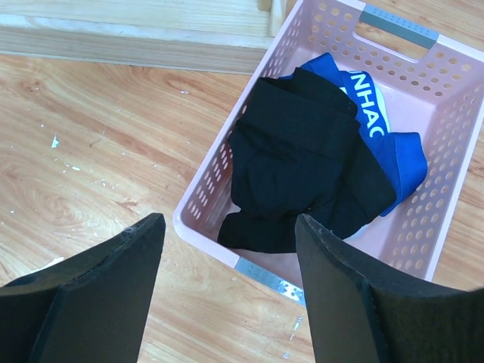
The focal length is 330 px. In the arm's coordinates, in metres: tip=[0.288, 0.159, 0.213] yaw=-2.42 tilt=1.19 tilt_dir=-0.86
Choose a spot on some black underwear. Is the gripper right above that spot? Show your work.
Black underwear: pixel (304, 166)
Going straight down, the gripper lands at: (231, 250)
Error right in the picture ≈ 0.059 m
Error up in the picture ≈ 0.068 m
Picture right, in the arm's axes = (cos(yaw), sin(yaw)) = (cos(-2.42), sin(-2.42)) = (-0.751, -0.661)
Picture up, in the arm's axes = (-sin(yaw), cos(yaw)) = (0.661, -0.751)
Move = error right × picture right + error up × picture up = 0.059 × (-0.751, -0.661) + 0.068 × (0.661, -0.751) = (0.001, -0.090) m
Goal = tip + move = (0.288, 0.159) + (0.001, -0.090) = (0.289, 0.069) m
Length of the move = √(0.001² + (-0.090)²) = 0.090 m
Lined up (within 0.02 m)? 0.090 ≥ 0.02, so no
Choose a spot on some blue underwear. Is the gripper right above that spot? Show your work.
Blue underwear: pixel (382, 132)
Going straight down, the gripper lands at: (231, 250)
Error right in the picture ≈ 0.158 m
Error up in the picture ≈ 0.127 m
Picture right, in the arm's axes = (cos(yaw), sin(yaw)) = (cos(-2.42), sin(-2.42)) = (-0.751, -0.661)
Picture up, in the arm's axes = (-sin(yaw), cos(yaw)) = (0.661, -0.751)
Move = error right × picture right + error up × picture up = 0.158 × (-0.751, -0.661) + 0.127 × (0.661, -0.751) = (-0.035, -0.200) m
Goal = tip + move = (0.288, 0.159) + (-0.035, -0.200) = (0.253, -0.041) m
Length of the move = √((-0.035)² + (-0.200)²) = 0.203 m
Lined up (within 0.02 m)? 0.203 ≥ 0.02, so no
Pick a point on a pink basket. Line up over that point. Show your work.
Pink basket: pixel (459, 129)
Going straight down, the gripper lands at: (231, 250)
Error right in the picture ≈ 0.225 m
Error up in the picture ≈ 0.120 m
Picture right, in the arm's axes = (cos(yaw), sin(yaw)) = (cos(-2.42), sin(-2.42)) = (-0.751, -0.661)
Picture up, in the arm's axes = (-sin(yaw), cos(yaw)) = (0.661, -0.751)
Move = error right × picture right + error up × picture up = 0.225 × (-0.751, -0.661) + 0.120 × (0.661, -0.751) = (-0.090, -0.239) m
Goal = tip + move = (0.288, 0.159) + (-0.090, -0.239) = (0.198, -0.080) m
Length of the move = √((-0.090)² + (-0.239)²) = 0.255 m
Lined up before the move (within 0.02 m)? 0.255 ≥ 0.02, so no
